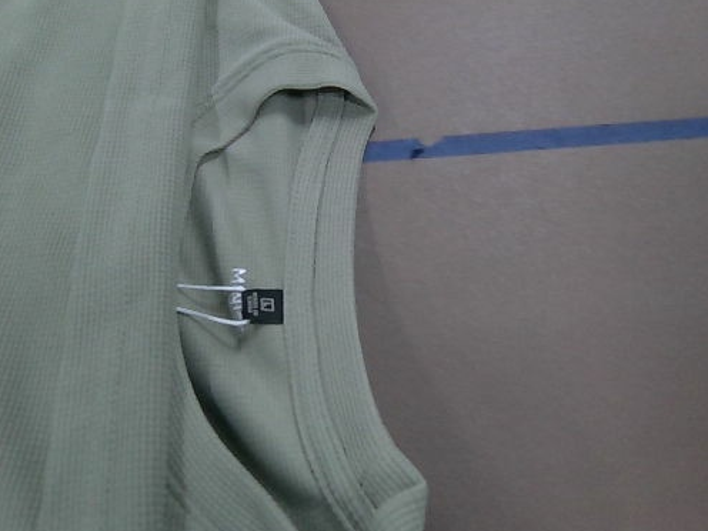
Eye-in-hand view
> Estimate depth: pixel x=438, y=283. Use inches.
9.7 in
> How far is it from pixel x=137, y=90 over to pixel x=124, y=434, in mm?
145 mm
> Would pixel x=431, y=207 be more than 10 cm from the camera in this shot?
Yes
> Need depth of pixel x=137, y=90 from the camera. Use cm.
27.6 cm
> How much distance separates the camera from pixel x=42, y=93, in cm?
28.6 cm
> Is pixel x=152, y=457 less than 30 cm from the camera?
Yes
